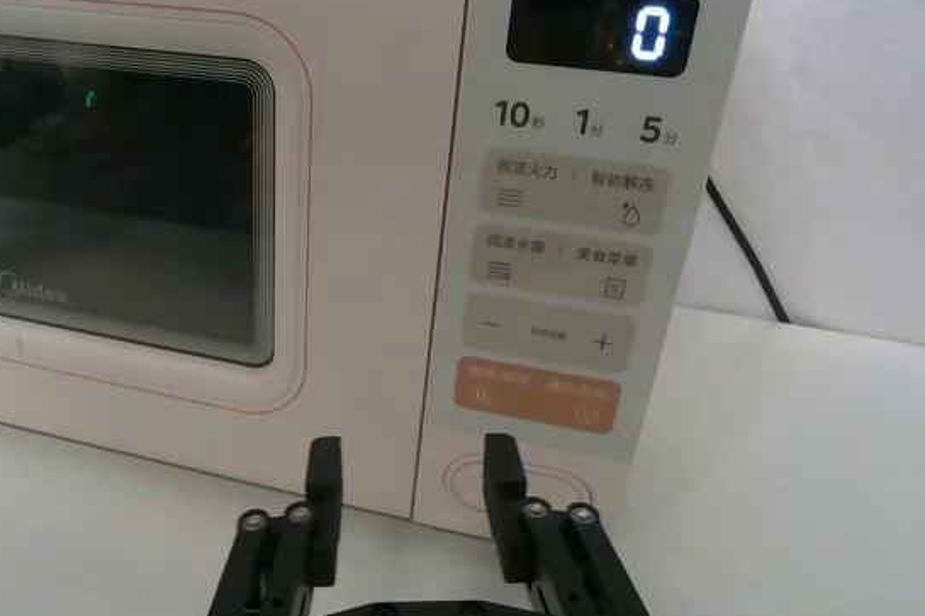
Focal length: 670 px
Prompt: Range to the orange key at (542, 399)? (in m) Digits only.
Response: 0.243

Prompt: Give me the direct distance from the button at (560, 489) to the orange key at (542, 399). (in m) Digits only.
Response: 0.041

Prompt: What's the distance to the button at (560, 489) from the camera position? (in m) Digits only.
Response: 0.255

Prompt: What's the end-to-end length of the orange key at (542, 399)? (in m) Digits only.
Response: 0.058

